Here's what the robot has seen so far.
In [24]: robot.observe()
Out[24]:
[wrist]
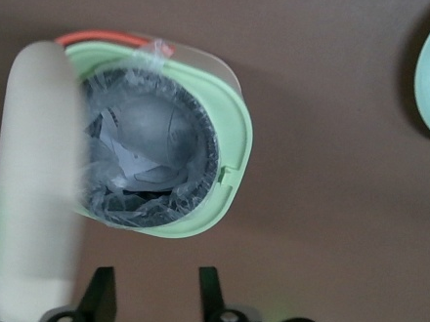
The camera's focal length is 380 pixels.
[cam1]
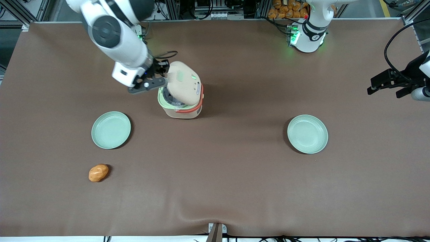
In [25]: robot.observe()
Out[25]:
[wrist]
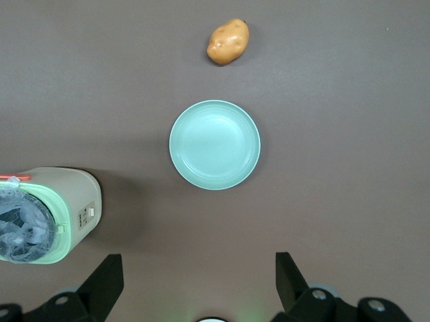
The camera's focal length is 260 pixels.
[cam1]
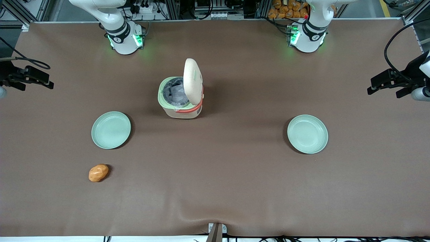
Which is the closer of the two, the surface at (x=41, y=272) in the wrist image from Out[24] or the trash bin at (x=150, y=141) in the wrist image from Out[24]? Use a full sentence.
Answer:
When the surface at (x=41, y=272) in the wrist image from Out[24] and the trash bin at (x=150, y=141) in the wrist image from Out[24] are compared by distance to the camera, the closer is the surface at (x=41, y=272) in the wrist image from Out[24].
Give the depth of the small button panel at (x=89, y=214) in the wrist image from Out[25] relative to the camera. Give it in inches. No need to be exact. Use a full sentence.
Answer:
The distance from the camera to the small button panel at (x=89, y=214) in the wrist image from Out[25] is 22 inches.
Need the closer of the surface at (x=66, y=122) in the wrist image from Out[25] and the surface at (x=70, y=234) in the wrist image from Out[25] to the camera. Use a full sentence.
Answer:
The surface at (x=66, y=122) in the wrist image from Out[25] and the surface at (x=70, y=234) in the wrist image from Out[25] differ in depth, and the closer of them is the surface at (x=70, y=234) in the wrist image from Out[25].
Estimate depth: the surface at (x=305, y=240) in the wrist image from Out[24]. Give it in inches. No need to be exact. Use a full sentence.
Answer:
The surface at (x=305, y=240) in the wrist image from Out[24] lies at roughly 21 inches from the camera.
